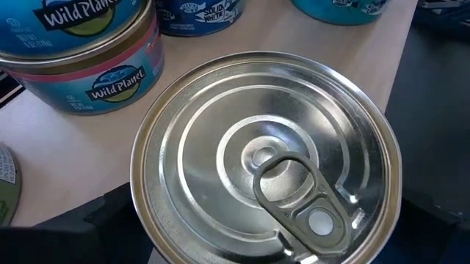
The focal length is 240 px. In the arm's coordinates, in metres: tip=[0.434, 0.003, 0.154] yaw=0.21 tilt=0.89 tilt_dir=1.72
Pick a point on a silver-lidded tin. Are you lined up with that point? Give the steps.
Silver-lidded tin: at (265, 158)
Where the gripper would land, going straight down: (258, 175)
Gap right in the picture ≈ -0.002 m
Gap up in the picture ≈ -0.006 m, after correcting for the viewing angle (in raw pixels, the point is above the landing spot)
Picture right, in the arm's axes = (cos(yaw), sin(yaw)) = (cos(0.21), sin(0.21)) = (0.978, 0.208)
Picture up, in the arm's axes = (-sin(yaw), cos(yaw)) = (-0.208, 0.978)
Move = gap right * picture right + gap up * picture up = -0.002 * (0.978, 0.208) + (-0.006) * (-0.208, 0.978) = (-0.001, -0.006) m
New position = tip + move = (0.434, 0.003) + (-0.001, -0.006) = (0.433, -0.003) m
Length of the move = sqrt((-0.001)^2 + (-0.006)^2) = 0.006 m
Lined up (within 0.02 m)? 0.006 < 0.02, so yes
